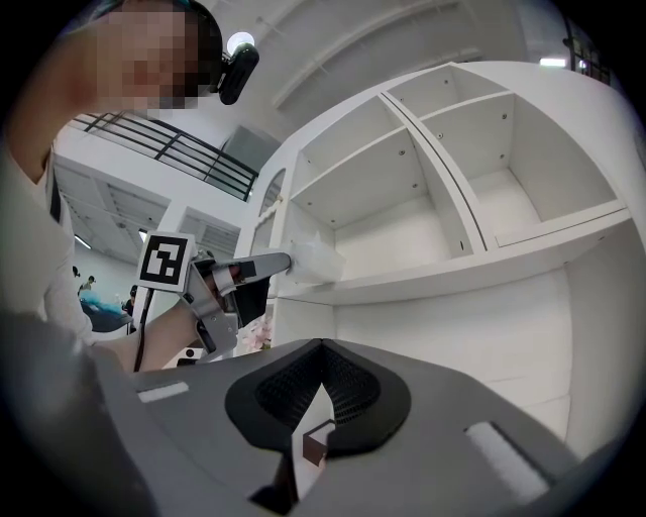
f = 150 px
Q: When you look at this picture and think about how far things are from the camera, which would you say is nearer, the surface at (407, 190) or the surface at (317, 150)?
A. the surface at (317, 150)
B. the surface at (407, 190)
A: B
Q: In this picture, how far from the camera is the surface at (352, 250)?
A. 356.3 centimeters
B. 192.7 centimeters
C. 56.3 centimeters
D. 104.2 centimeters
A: C
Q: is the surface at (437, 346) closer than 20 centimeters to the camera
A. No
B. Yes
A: A
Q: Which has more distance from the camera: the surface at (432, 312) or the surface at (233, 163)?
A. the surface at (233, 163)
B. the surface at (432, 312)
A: A
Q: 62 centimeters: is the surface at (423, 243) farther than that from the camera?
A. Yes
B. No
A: B
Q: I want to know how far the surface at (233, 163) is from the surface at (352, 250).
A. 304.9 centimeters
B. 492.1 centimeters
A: A
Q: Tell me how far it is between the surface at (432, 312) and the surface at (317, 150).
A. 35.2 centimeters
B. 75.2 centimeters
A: B
